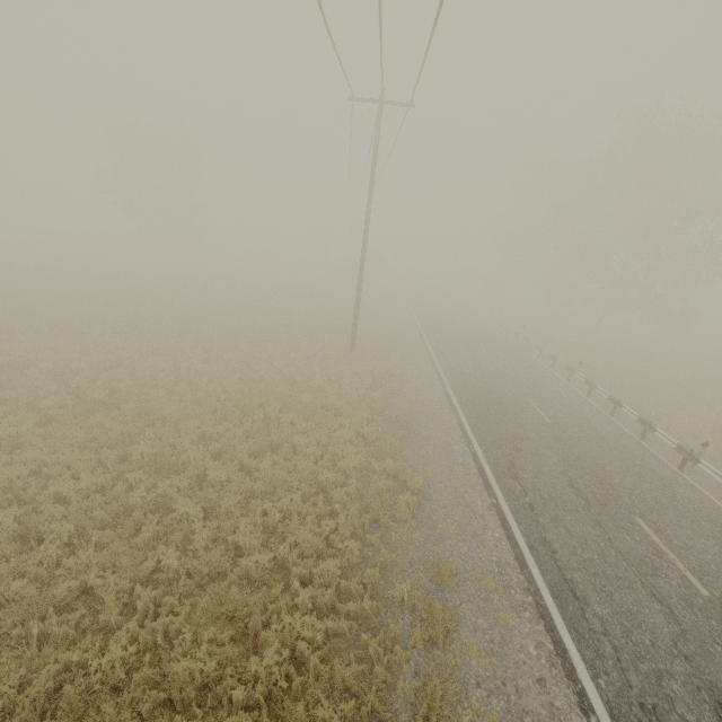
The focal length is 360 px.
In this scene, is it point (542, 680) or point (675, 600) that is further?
point (675, 600)

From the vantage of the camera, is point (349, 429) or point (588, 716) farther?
point (349, 429)

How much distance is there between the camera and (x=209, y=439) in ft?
36.8

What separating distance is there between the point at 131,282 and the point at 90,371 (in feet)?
56.1

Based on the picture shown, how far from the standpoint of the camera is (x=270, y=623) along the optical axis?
6.36 meters

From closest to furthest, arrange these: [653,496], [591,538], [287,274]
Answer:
[591,538] → [653,496] → [287,274]

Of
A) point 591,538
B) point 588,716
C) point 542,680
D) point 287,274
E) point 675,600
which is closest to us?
point 588,716

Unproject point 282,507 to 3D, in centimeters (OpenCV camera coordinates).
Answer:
(-190, 354, 874)

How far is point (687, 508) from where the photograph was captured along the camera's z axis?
34.8 feet

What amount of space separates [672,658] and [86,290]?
101ft

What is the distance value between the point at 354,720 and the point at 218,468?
6060mm

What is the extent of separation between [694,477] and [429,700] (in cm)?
1306

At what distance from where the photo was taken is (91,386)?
1278 cm

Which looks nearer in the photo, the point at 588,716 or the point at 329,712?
the point at 329,712

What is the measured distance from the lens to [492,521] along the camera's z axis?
30.5 ft

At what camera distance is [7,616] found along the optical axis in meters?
5.53

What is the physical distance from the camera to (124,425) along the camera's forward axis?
33.1 ft

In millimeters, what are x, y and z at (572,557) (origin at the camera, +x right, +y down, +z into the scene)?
(4848, 4512, 8273)

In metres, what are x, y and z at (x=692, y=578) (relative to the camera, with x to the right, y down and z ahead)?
(7.43, 4.87, 8.10)

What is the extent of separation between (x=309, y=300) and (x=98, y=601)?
26343 mm

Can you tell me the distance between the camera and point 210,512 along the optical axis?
839 cm
